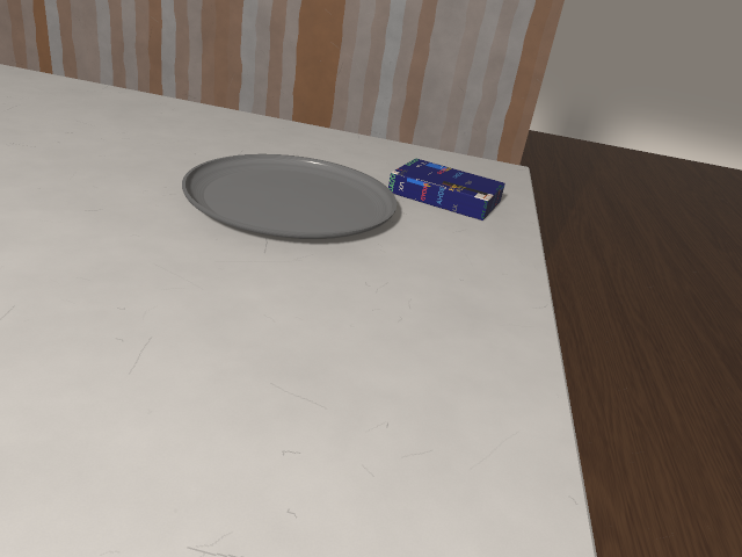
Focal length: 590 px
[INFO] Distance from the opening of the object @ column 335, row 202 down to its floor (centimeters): 1.1 cm
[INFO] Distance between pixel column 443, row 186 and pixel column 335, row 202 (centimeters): 11.3 cm
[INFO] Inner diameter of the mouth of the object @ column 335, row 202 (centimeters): 19.3 cm
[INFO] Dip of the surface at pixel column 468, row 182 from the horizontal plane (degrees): 0°
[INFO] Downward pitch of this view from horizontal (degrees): 28°
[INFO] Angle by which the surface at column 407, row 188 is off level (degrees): 90°
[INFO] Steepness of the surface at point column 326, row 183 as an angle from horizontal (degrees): 0°
